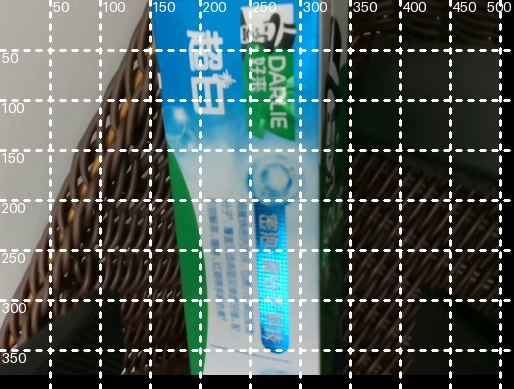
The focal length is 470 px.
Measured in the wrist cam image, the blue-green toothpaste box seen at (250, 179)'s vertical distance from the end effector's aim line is 0.03 meters up.
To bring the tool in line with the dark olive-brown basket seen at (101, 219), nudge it left.
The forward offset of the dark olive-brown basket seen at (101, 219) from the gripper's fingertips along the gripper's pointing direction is 0.06 meters.
